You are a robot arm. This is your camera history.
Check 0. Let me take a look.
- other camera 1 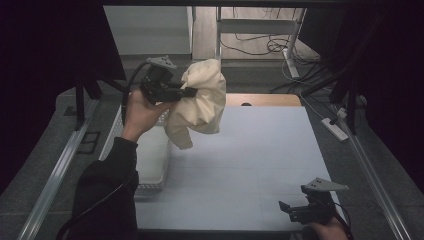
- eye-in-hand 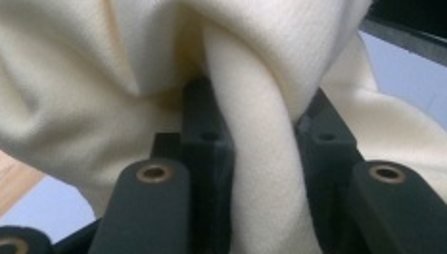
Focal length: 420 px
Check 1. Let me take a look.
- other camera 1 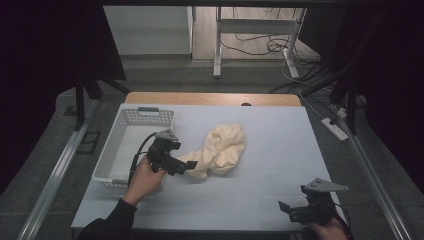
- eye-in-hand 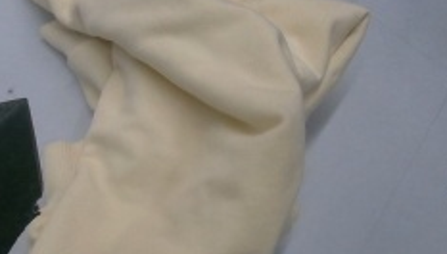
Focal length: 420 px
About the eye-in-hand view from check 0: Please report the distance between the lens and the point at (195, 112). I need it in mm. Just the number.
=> 94
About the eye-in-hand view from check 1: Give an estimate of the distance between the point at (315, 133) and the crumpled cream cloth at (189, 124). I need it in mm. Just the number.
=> 99
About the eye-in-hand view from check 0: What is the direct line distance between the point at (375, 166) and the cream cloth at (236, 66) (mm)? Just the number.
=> 35
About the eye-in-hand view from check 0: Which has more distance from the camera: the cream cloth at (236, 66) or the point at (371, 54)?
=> point at (371, 54)
